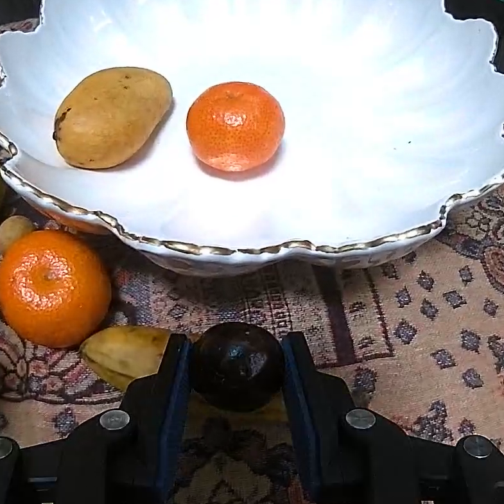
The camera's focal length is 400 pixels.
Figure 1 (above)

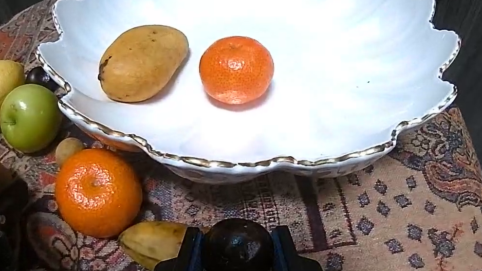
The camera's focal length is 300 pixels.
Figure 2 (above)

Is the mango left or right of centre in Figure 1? Left.
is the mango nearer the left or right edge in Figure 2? Left.
